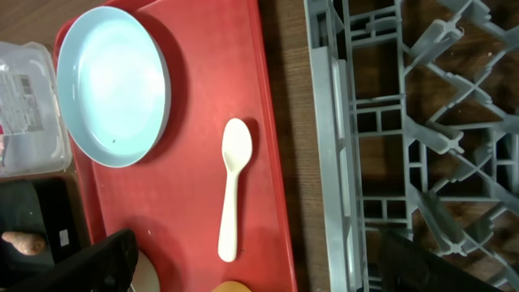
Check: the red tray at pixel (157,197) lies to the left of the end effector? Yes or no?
Yes
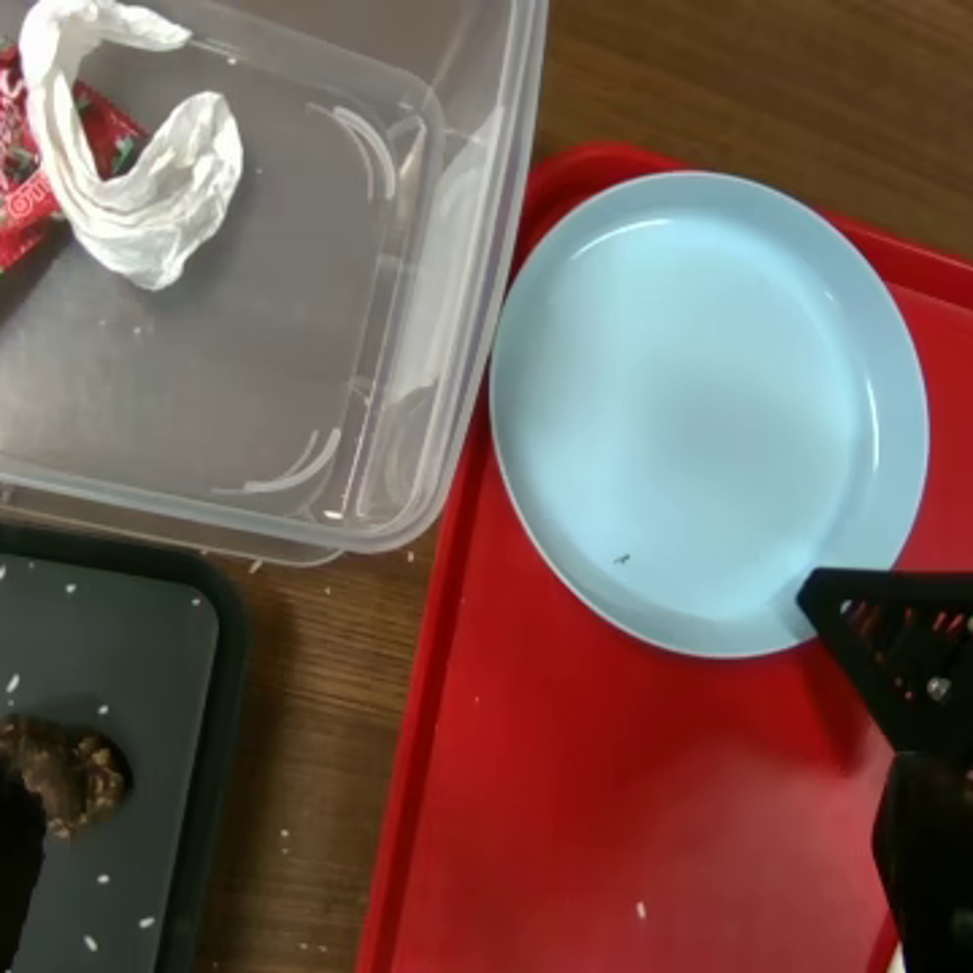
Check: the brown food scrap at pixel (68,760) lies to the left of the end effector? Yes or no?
Yes
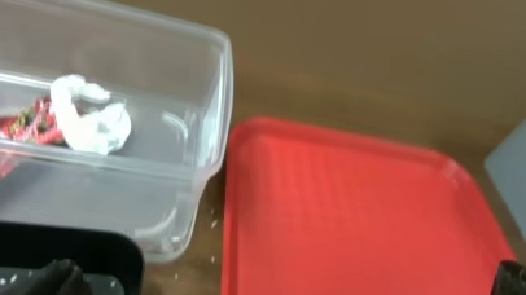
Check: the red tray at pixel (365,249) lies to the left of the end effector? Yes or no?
No
